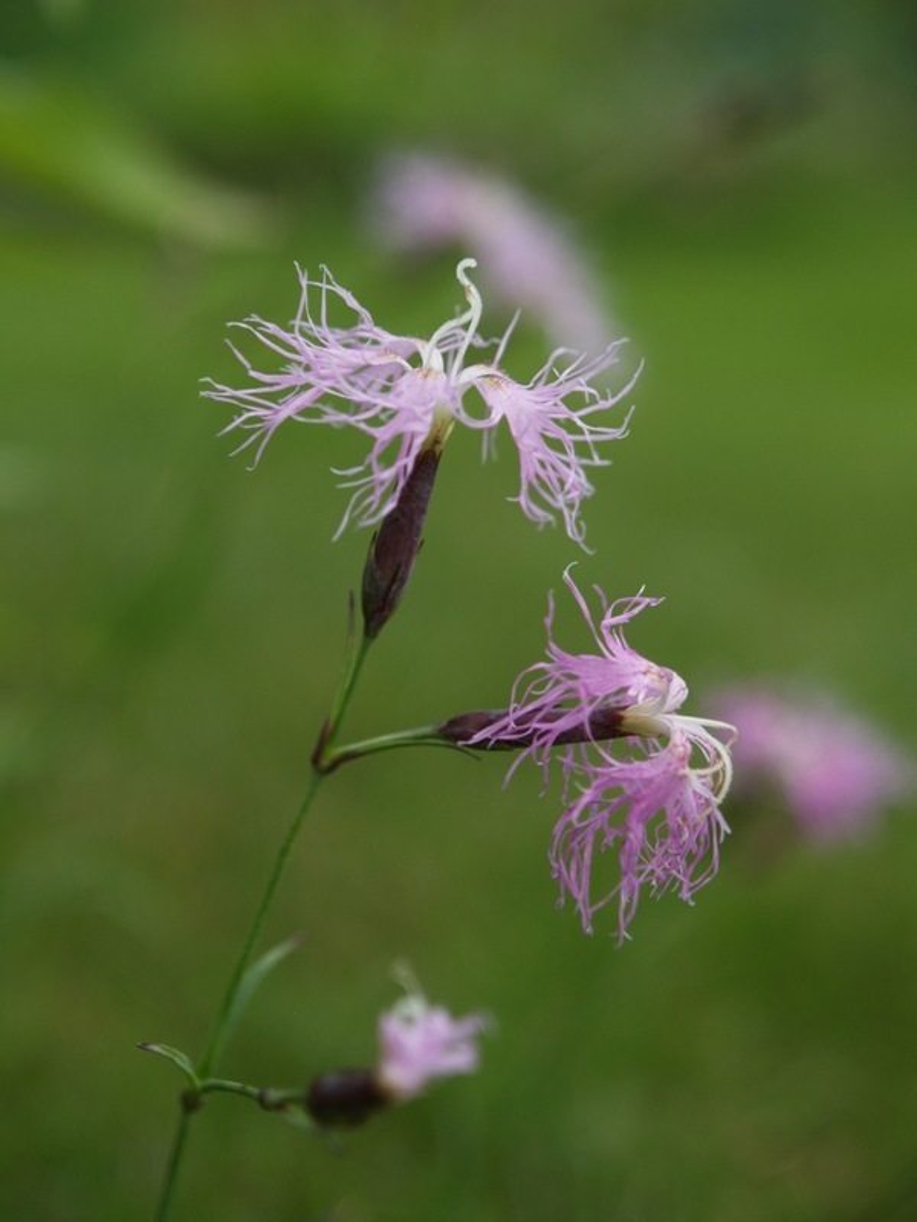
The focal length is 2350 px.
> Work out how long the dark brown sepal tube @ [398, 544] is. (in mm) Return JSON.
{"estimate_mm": 25}
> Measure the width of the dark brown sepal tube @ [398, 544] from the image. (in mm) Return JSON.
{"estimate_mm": 6}
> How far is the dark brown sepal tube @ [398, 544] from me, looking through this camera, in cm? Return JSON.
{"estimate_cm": 29.0}
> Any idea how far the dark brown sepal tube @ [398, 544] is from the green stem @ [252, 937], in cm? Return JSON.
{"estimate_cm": 5.1}
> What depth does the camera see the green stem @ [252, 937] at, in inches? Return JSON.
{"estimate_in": 11.3}
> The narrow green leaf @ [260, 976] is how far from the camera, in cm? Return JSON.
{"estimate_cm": 30.2}
